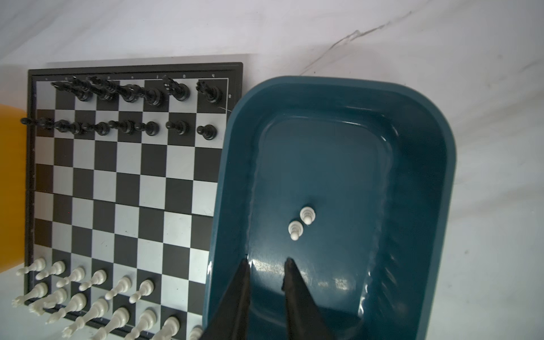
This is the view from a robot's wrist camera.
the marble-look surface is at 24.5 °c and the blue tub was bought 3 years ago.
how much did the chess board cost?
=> i can't tell what the chess board cost from a photo.
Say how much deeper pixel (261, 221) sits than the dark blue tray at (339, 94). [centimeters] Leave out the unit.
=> 6.6
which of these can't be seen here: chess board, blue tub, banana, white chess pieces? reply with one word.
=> banana
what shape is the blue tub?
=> rectangle with rounded corners
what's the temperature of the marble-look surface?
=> the marble-look surface is at 24.5 °c.
